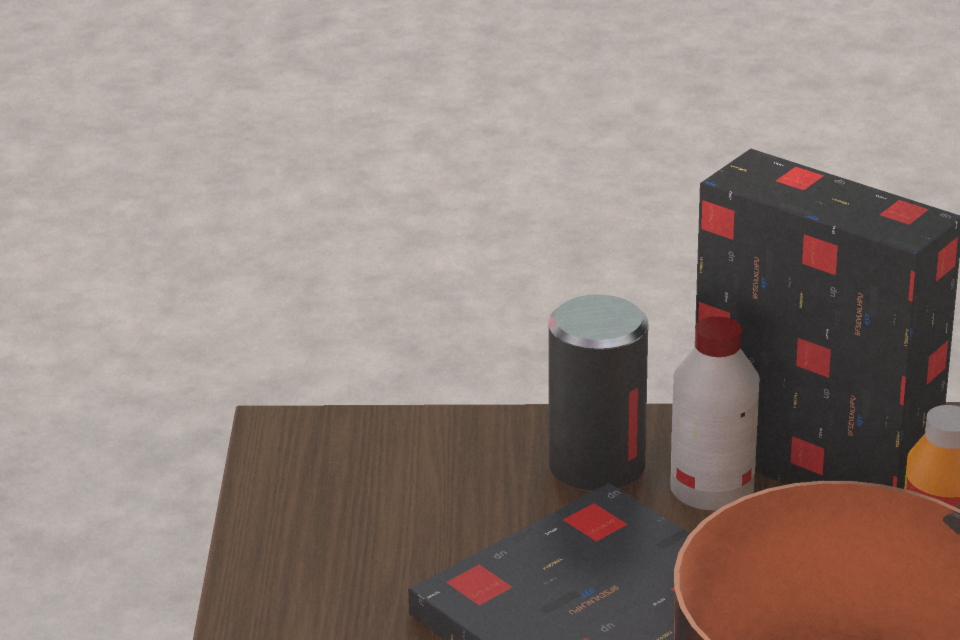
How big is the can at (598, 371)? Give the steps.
True size ≈ 12.9 cm
Endpoints: (598, 295), (598, 487)
Apparent size = 487 - 295 = 192 px
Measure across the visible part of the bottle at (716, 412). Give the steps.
True size ≈ 5.6 cm
Endpoints: (672, 411), (757, 414)
Apparent size = sqrt((757 - 672)^2 + (414 - 411)^2) = 85 px
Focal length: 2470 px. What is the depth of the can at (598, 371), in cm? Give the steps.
Depth = focal length * true size / apparent size = 2470 * 12.9 / 192 = 166.0 cm
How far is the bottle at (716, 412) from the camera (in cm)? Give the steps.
Depth = focal length * true size / apparent size = 2470 * 5.6 / 85 = 162.7 cm
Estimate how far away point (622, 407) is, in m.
1.633
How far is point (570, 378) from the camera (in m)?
1.624
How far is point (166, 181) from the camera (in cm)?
385.7
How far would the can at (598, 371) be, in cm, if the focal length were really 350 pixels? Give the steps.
Depth = focal length * true size / apparent size = 350 * 12.9 / 192 = 23.5 cm
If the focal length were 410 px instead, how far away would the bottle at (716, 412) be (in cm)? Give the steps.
Depth = focal length * true size / apparent size = 410 * 5.6 / 85 = 27.0 cm
